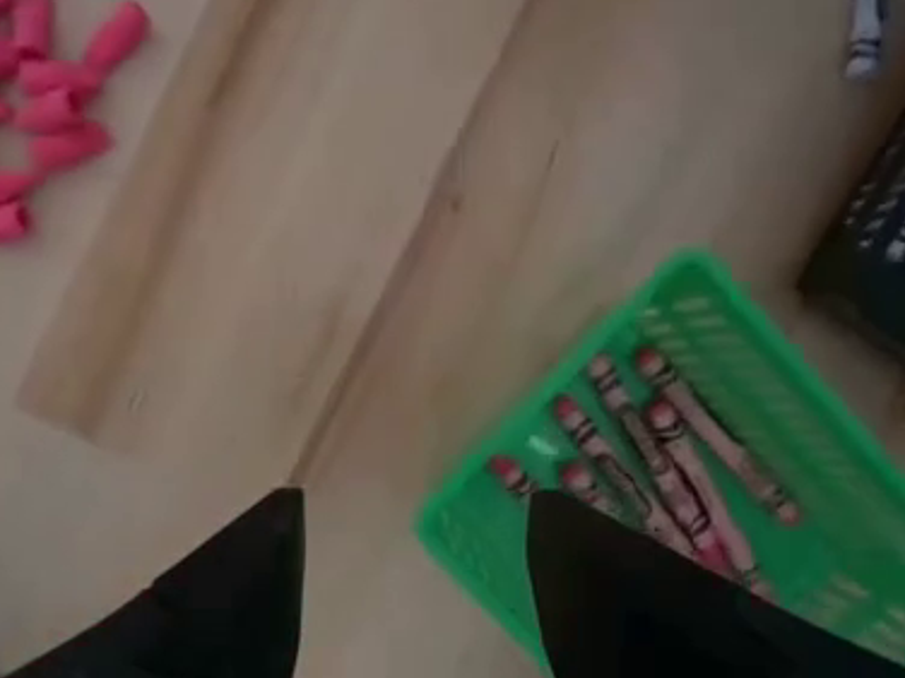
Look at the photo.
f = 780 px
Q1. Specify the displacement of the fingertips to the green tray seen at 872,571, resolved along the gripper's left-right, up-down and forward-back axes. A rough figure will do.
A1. 17 centimetres to the right / 9 centimetres down / 13 centimetres forward

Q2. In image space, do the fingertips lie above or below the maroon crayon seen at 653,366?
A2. below

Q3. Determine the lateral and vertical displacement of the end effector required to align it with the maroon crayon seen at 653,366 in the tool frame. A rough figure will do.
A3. 9 centimetres to the right / 3 centimetres down

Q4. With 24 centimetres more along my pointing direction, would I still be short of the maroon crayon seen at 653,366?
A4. nope

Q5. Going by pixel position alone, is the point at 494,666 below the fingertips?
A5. yep

